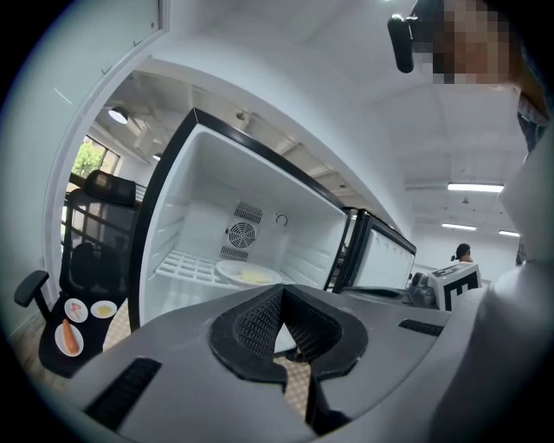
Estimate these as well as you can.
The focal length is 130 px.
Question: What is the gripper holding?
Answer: Nothing

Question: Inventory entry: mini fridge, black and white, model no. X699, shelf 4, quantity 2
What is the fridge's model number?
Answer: X699

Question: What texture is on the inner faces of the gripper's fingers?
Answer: A fine grid-like texture

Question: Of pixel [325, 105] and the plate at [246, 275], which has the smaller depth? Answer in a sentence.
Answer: Out of pixel [325, 105] and the plate at [246, 275], closest to the camera is the plate at [246, 275].

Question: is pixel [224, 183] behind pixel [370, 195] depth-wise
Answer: no

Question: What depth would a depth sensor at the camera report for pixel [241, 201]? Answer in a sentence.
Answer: From where the picture was taken, pixel [241, 201] is about 391 mm away.

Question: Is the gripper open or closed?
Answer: Partly open

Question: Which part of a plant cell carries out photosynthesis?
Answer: The chloroplast

